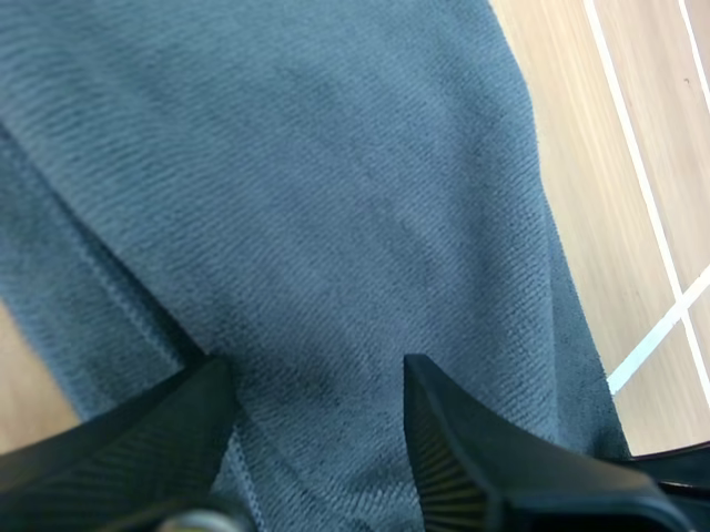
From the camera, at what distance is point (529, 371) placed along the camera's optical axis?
0.422 feet

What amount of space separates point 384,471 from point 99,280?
0.11 metres

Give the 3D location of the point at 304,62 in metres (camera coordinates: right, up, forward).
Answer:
(-0.019, 0.066, 0.141)

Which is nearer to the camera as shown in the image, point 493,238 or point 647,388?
point 493,238

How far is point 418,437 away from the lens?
0.275 feet

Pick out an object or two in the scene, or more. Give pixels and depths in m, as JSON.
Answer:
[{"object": "towel", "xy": [334, 200], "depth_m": 0.142}]

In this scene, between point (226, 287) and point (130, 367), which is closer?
point (130, 367)

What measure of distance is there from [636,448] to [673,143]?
23.4 centimetres

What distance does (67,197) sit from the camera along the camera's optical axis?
10.0cm

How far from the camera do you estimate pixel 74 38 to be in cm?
10.6

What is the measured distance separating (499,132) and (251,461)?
5.69 inches

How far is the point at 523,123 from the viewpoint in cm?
17.1

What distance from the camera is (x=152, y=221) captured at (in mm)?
105

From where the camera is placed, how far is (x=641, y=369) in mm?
274

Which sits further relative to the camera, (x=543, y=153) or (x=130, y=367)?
(x=543, y=153)

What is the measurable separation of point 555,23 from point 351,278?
0.22 metres

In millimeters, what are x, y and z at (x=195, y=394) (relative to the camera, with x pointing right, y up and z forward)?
(-32, -25, 82)

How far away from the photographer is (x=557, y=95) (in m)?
0.25
